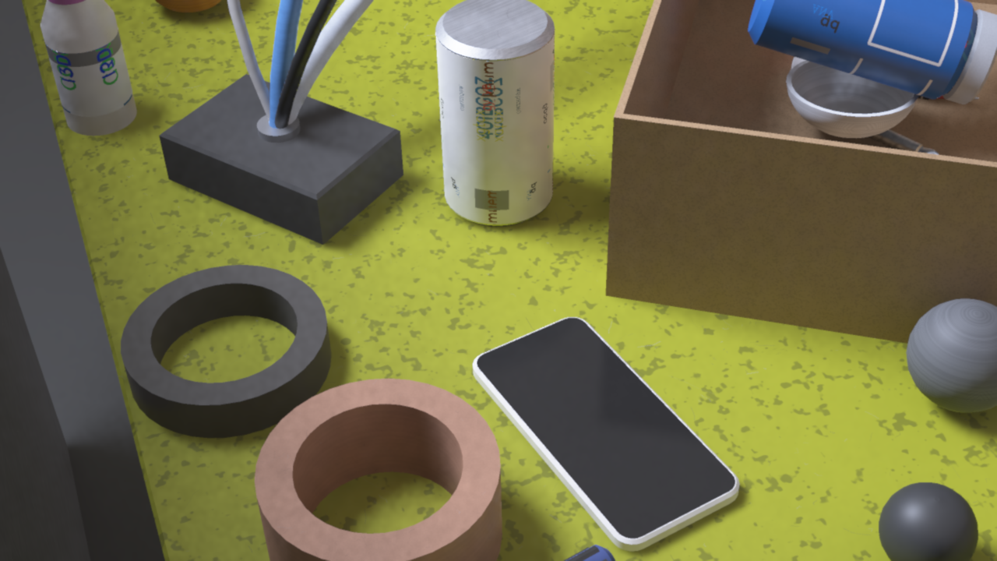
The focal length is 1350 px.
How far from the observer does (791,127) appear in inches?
34.34

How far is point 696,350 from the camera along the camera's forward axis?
28.45 inches

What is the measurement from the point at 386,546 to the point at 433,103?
40.9 centimetres

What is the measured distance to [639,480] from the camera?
25.37 inches

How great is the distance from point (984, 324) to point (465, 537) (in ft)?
0.901

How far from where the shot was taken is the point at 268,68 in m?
0.943

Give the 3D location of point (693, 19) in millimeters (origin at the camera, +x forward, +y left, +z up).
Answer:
(975, -141, 189)

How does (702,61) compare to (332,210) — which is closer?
(332,210)

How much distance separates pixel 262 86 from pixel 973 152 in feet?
1.450

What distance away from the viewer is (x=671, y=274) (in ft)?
2.411

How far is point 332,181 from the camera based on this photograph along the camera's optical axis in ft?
2.560

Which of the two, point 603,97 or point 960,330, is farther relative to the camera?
point 603,97

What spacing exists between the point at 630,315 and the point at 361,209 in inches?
7.14

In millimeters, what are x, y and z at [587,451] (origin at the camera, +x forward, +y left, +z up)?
(659, -43, -83)

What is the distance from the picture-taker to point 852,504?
0.642 metres

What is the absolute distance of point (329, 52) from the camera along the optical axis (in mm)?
820

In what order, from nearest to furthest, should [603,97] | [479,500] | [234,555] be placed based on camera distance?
[479,500], [234,555], [603,97]
